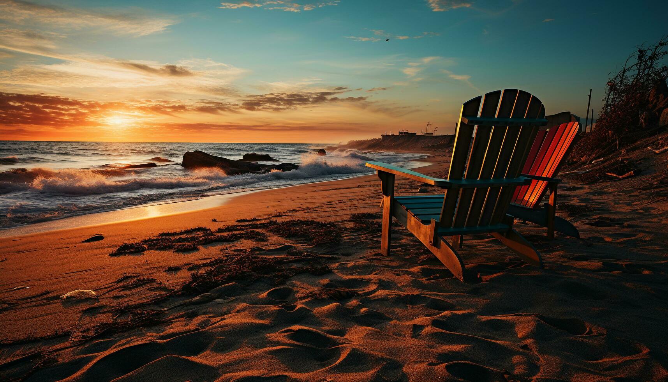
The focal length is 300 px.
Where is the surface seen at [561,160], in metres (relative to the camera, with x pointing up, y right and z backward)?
(0.33, 2.42, -3.21)

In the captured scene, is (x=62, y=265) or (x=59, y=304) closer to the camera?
(x=59, y=304)

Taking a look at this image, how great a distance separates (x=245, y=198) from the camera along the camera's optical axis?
800 cm

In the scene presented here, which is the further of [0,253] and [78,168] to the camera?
[78,168]

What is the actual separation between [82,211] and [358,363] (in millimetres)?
7606

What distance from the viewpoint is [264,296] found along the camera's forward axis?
234 cm

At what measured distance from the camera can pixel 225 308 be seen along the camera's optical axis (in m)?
2.18

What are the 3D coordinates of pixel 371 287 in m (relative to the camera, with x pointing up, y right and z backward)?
(-0.78, 0.30, -2.44)

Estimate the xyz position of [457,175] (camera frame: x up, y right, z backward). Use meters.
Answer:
(0.13, 1.01, -2.46)

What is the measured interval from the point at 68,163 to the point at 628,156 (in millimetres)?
28612

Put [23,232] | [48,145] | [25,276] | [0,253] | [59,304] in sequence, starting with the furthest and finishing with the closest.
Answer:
1. [48,145]
2. [23,232]
3. [0,253]
4. [25,276]
5. [59,304]

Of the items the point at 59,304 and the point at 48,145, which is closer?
the point at 59,304

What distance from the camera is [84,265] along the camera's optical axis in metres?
3.19

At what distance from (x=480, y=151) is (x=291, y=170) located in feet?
41.4

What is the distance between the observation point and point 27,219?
5.75 m

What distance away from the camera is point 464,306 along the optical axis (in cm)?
210

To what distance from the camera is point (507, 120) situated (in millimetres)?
2406

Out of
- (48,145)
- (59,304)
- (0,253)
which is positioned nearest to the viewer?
(59,304)

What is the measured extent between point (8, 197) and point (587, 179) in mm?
13583

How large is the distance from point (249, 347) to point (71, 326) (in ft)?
4.20

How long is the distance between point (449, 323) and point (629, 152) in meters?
8.42

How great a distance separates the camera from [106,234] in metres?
4.48

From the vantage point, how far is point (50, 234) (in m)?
4.67
